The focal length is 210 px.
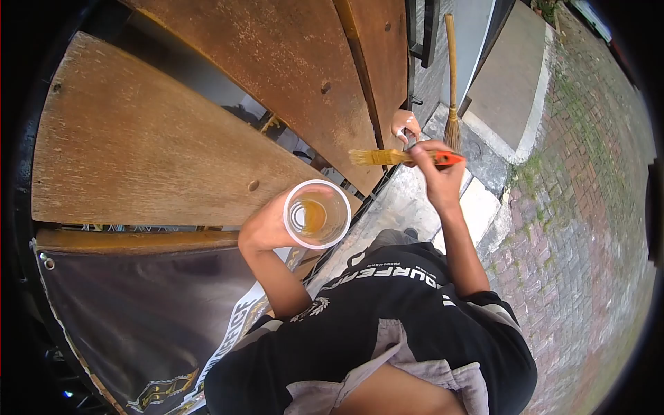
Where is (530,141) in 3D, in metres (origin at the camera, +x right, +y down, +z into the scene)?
(1.712, -0.632, 1.209)

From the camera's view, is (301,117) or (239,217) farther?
(239,217)

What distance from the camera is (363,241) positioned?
142.1cm

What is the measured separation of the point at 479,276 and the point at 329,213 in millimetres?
296

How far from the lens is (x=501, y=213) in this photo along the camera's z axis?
4.194 feet

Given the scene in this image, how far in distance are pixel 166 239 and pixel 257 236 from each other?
0.428 feet

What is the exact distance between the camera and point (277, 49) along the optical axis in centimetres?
15.5

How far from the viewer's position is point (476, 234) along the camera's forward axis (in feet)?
4.260

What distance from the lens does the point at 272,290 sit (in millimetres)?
342

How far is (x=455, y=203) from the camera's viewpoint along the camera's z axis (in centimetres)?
28.3

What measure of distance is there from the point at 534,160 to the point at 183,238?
222.2 centimetres

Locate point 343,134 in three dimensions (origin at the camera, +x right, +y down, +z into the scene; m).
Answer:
(0.012, -0.152, 0.397)

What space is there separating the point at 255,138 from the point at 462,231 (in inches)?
12.62

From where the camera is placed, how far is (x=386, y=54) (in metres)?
0.304

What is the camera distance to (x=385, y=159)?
1.030 feet

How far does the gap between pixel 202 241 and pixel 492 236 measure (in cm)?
170.7

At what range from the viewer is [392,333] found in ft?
0.596

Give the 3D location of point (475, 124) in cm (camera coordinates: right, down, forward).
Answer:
(108.6, -69.1, 130.9)

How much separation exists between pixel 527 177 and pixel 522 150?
23.4 cm
